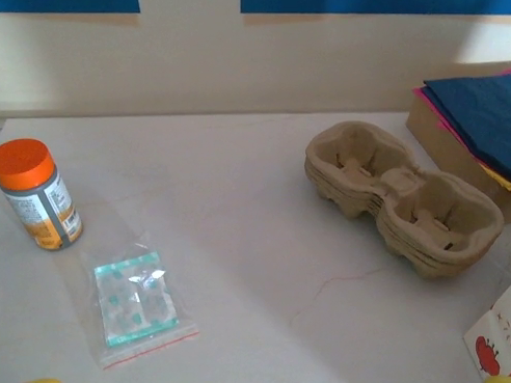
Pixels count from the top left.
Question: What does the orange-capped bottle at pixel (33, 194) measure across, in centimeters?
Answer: About 5.2 cm, judging by the image.

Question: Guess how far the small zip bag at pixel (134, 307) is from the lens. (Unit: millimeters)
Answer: The depth is 395 mm.

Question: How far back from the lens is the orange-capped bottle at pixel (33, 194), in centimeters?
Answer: The orange-capped bottle at pixel (33, 194) sits about 37.0 cm away.

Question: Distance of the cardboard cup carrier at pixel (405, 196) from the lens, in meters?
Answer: 0.415 m from the camera.

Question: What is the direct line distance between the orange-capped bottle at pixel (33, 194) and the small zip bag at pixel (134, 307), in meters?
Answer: They're about 0.138 m apart.

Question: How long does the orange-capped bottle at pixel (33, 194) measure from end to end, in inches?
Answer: 4.6 in end to end.

